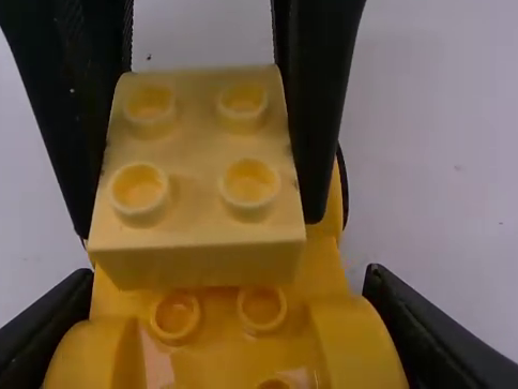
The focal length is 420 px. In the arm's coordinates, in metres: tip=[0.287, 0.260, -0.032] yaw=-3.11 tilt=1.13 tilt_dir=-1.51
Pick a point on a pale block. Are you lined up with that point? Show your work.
Pale block: at (199, 164)
Where the gripper would land if lowered straight down: (229, 290)
Error right in the picture ≈ -0.003 m
Error up in the picture ≈ 0.011 m
Picture right, in the arm's axes = (cos(yaw), sin(yaw)) = (cos(-3.11), sin(-3.11)) = (-1.000, -0.032)
Picture up, in the arm's axes = (-sin(yaw), cos(yaw)) = (0.032, -1.000)
Move = error right × picture right + error up × picture up = -0.003 × (-1.000, -0.032) + 0.011 × (0.032, -1.000) = (0.003, -0.011) m
New position = tip + move = (0.287, 0.260) + (0.003, -0.011) = (0.290, 0.249) m
Length of the move = √(0.003² + (-0.011)²) = 0.011 m
Lined up (within 0.02 m)? 0.011 < 0.02, so yes
